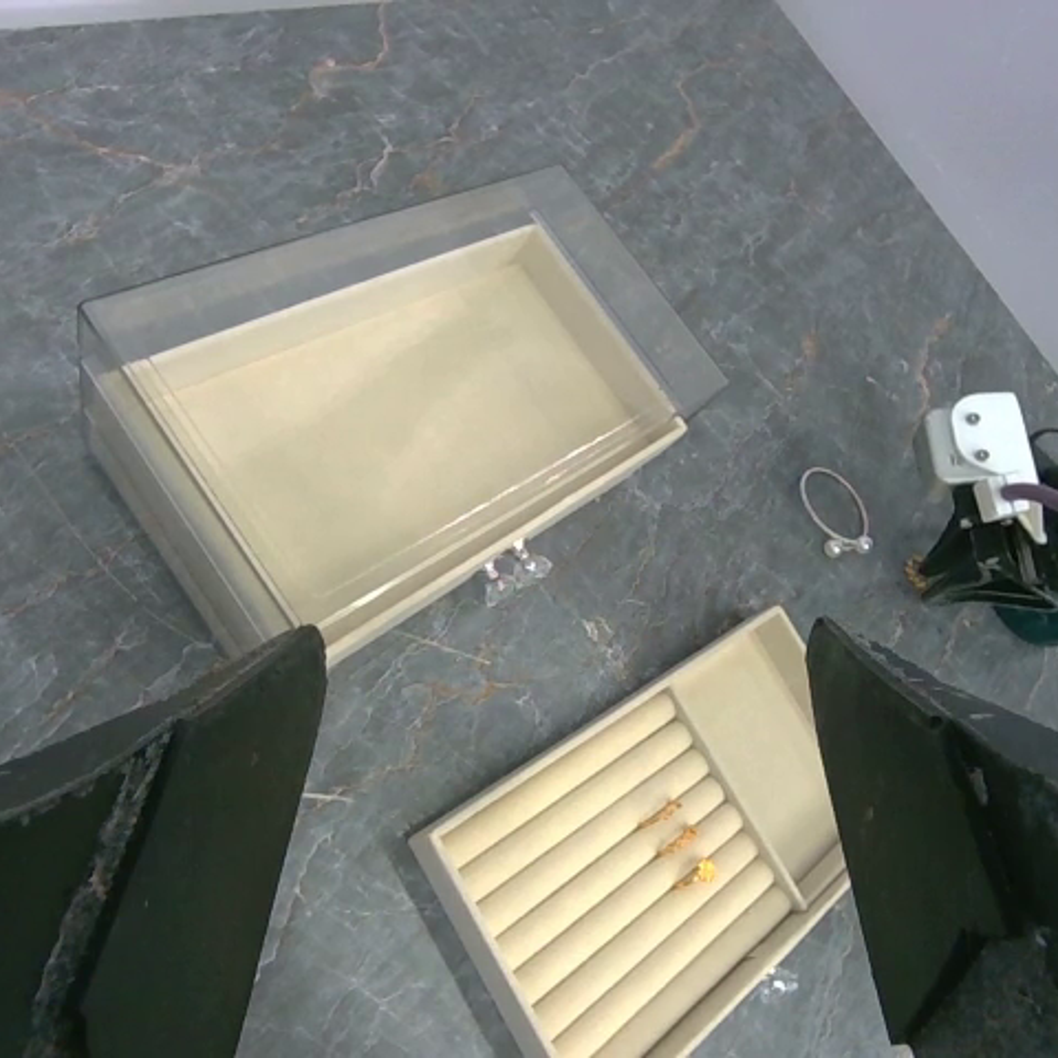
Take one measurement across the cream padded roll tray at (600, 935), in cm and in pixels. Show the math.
Actual size: about 13.3 cm
Edge pixels: (587, 728), (752, 986)
Size in the image = sqrt((752 - 587)^2 + (986 - 728)^2) = 306 px
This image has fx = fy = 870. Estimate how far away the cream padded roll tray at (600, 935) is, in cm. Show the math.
Distance = focal length * actual size / size in the image = 870 * 13.3 / 306 = 37.8 cm
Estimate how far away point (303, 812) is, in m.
0.350
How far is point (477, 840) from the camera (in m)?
0.362
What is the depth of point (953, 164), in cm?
78.0
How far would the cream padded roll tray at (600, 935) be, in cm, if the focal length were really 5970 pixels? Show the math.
Distance = focal length * actual size / size in the image = 5970 * 13.3 / 306 = 259.5 cm
